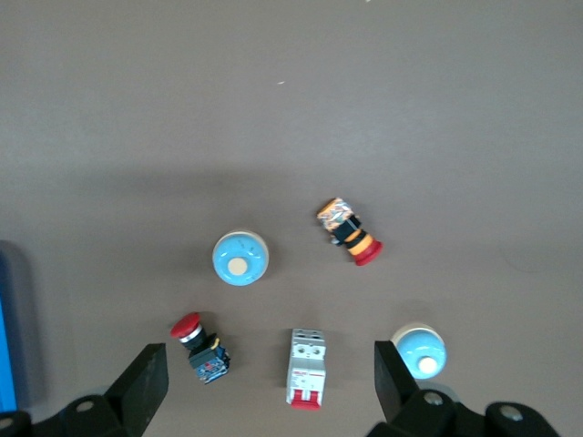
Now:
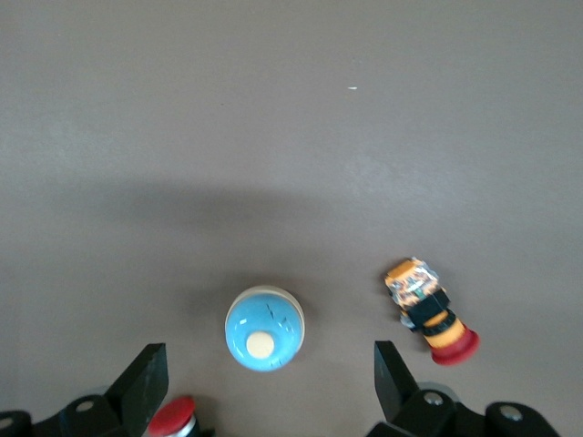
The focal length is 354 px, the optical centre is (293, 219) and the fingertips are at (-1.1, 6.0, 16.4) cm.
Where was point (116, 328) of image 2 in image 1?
[136, 273]
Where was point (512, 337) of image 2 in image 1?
[407, 243]
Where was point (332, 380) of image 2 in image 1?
[292, 287]
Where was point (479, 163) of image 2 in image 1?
[375, 127]
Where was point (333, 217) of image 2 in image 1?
[278, 176]
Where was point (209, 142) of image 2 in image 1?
[184, 133]
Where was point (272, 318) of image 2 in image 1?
[243, 249]
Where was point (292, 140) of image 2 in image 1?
[243, 125]
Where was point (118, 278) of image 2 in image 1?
[132, 237]
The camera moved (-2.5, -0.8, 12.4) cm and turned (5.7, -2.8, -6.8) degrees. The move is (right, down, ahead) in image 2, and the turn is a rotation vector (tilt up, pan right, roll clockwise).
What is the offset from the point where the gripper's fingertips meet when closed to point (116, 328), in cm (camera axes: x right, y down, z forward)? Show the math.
Match in image 1: (136, 273)
Lens distortion: small
Corrected for the turn = (136, 273) rotated by (-5.7, 2.8, 6.8) degrees = (146, 290)
Parallax in y = 290 - 328 = -38 px
Pixels from centre = 290 - 219 = 71 px
Depth = (focal length * move down - pixels from centre * move ahead) / parallax = (354 * (-0.8) - 71 * 12.4) / (-38) = (-283.2 - 880.4) / (-38) = -1163.6 / (-38) = 30.6 cm
Right of the camera ~ -15.6 cm
Down from the camera ~ 9.4 cm
From the fingertips = (right, down, depth) - fingertips = (-15.6, 9.4, 30.6) - (-1.1, 6.0, 16.4) = (-14.5, 3.4, 14.2) cm
If I closed now, would that point be between the fingertips? no
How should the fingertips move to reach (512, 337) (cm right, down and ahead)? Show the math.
Match in image 1: (407, 243)
Lens distortion: small
Corrected for the turn = (407, 243) rotated by (-5.7, 2.8, 6.8) degrees = (422, 294)
Parallax in x = 422 - 512 = -90 px
Pixels from centre = 422 - 293 = 129 px
Depth = (focal length * move right - pixels from centre * move ahead) / parallax = (354 * (-2.5) - 129 * 12.4) / (-90) = (-885 - 1599.6) / (-90) = -2484.6 / (-90) = 27.6 cm
Right of the camera ~ 17.3 cm
Down from the camera ~ 9.3 cm
From the fingertips = (right, down, depth) - fingertips = (17.3, 9.3, 27.6) - (-1.1, 6.0, 16.4) = (18.4, 3.3, 11.2) cm
If I closed now, would that point be between the fingertips? no
